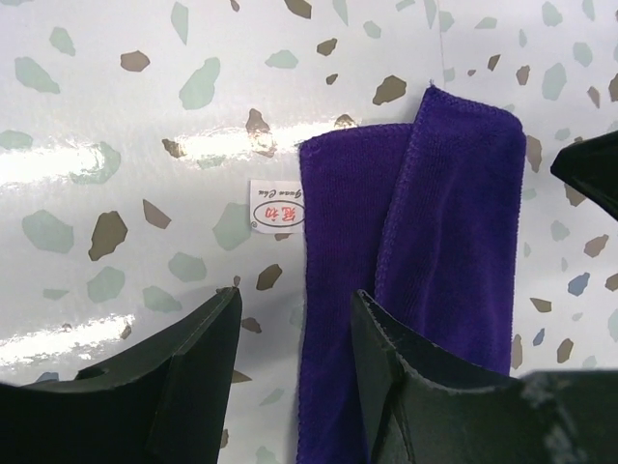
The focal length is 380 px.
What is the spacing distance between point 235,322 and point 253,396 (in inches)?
2.34

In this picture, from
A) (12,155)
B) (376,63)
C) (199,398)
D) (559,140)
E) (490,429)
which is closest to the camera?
(490,429)

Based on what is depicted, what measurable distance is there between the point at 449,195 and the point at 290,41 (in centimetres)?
9.8

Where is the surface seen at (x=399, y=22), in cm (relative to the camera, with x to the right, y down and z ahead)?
(4.0, -10.0, 17.6)

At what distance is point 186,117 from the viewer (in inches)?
6.00

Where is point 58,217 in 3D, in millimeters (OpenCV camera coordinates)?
(-98, -7, 142)

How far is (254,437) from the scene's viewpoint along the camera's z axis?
17.5 centimetres

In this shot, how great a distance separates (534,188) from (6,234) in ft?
0.822

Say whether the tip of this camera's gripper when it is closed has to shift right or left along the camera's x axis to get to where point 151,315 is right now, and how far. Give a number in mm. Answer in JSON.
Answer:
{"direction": "left", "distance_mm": 60}

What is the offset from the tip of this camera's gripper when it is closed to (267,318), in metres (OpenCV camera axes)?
(-0.013, 0.013, 0.023)

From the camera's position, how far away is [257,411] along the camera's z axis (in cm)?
17.4

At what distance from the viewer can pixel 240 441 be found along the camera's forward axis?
0.570 feet

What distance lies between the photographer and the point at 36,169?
13.8cm

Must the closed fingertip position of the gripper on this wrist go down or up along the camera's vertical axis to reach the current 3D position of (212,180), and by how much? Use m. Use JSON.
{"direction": "up", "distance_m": 0.047}

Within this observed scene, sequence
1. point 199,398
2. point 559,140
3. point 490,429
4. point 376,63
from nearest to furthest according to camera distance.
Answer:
1. point 490,429
2. point 199,398
3. point 376,63
4. point 559,140

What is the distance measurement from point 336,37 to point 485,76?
83 mm

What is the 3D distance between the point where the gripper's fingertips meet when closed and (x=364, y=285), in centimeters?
4.0

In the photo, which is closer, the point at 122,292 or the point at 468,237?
the point at 122,292

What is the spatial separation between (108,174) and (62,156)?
17mm

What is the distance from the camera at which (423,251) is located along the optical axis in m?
0.167

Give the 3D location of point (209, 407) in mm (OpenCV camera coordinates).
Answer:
(-28, 45, 99)

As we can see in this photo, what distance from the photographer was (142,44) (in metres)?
0.145

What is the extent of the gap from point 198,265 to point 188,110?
2.51 inches

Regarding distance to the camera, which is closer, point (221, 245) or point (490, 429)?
point (490, 429)

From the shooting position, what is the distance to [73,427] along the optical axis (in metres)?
0.048

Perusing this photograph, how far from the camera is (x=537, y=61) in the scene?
202mm

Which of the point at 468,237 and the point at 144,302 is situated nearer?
the point at 144,302
